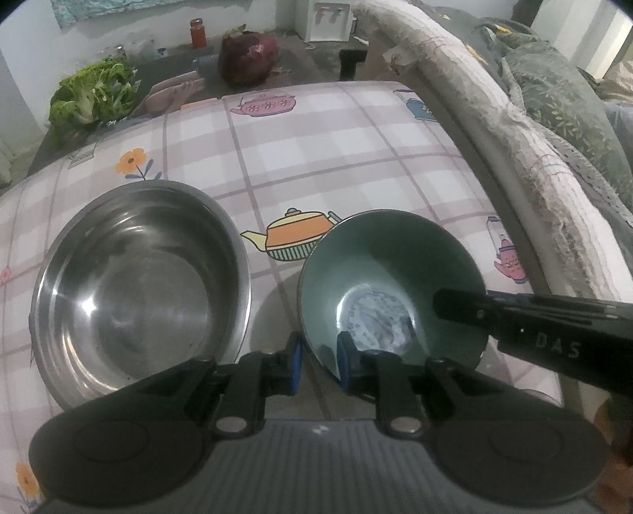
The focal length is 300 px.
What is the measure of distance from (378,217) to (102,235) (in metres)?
0.199

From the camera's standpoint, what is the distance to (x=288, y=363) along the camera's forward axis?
10.7cm

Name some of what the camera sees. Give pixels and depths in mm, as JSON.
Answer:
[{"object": "checked tablecloth", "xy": [336, 157], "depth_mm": 267}, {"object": "pale frayed blanket", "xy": [514, 131], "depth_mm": 249}, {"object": "green bowl", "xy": [388, 260], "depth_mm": 195}, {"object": "steel bowl", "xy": [138, 285], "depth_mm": 186}, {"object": "red jar", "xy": [197, 33], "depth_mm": 1132}, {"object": "purple cabbage", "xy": [249, 59], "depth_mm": 338}]

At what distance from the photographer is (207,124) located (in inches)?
10.82

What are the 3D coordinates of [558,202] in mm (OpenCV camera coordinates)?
(244, -69, 222)

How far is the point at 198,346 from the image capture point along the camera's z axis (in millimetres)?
181

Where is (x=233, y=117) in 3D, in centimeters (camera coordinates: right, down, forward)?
(-9.3, -16.6, 28.2)

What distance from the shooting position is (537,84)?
25.7cm

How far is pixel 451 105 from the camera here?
1.066 feet

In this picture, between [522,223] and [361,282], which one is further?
[522,223]

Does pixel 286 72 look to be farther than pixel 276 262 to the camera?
Yes

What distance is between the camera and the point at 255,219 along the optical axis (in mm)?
231

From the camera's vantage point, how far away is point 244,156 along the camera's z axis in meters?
0.259

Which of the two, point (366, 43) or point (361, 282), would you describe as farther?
point (366, 43)

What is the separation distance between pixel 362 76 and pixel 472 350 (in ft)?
2.235

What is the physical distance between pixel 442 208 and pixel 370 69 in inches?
19.59

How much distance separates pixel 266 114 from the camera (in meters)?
0.287

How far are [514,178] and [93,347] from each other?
0.422 metres
